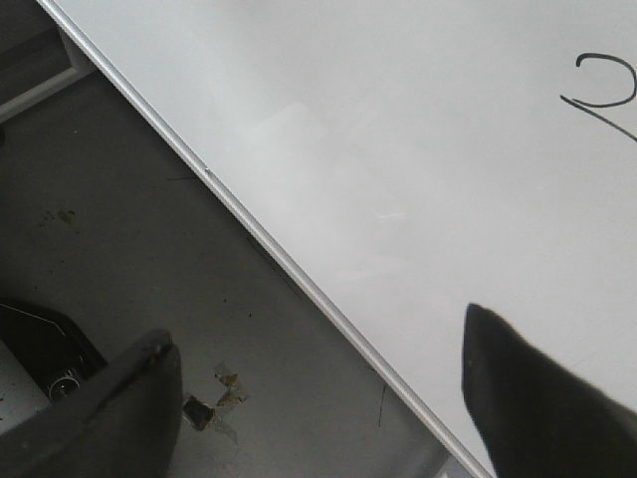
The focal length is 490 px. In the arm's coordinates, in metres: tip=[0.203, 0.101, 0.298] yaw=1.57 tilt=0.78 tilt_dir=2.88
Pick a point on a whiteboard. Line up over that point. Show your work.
Whiteboard: pixel (399, 148)
Going straight down, the gripper lands at: (209, 427)
Error right in the picture: about 0.116 m
Error up in the picture: about 0.195 m
Picture right, in the arm's axes = (cos(yaw), sin(yaw)) = (cos(1.57), sin(1.57)) = (0.001, 1.000)
Picture up, in the arm's axes = (-sin(yaw), cos(yaw)) = (-1.000, 0.001)
Move = error right * picture right + error up * picture up = 0.116 * (0.001, 1.000) + 0.195 * (-1.000, 0.001) = (-0.195, 0.116) m
New position = tip + move = (0.203, 0.101) + (-0.195, 0.116) = (0.008, 0.217) m
Length of the move = sqrt((-0.195)^2 + 0.116^2) = 0.227 m
Already lined up (within 0.02 m)? 0.227 >= 0.02, so no
